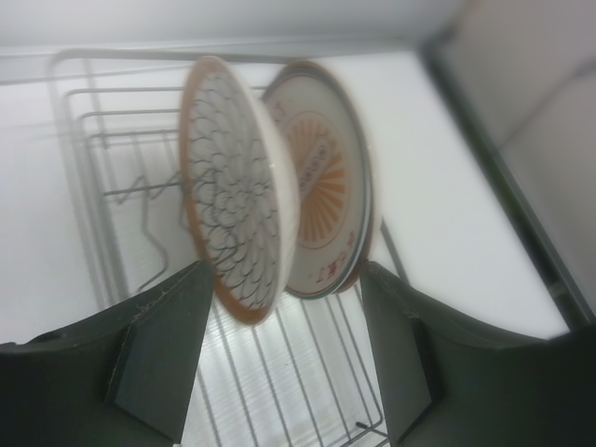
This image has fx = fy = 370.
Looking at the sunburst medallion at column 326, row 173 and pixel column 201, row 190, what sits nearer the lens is the sunburst medallion at column 326, row 173.
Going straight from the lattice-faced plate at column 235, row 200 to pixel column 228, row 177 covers two centimetres.
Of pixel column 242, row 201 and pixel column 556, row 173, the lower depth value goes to pixel column 242, row 201.
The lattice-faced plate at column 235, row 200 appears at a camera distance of thirty-one centimetres.
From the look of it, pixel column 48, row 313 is thirty-one centimetres from the camera.
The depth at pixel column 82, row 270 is thirty-three centimetres.
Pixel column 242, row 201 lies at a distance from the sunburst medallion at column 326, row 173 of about seven centimetres.
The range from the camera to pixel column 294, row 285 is thirty-three centimetres.
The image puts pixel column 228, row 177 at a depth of thirty-one centimetres.
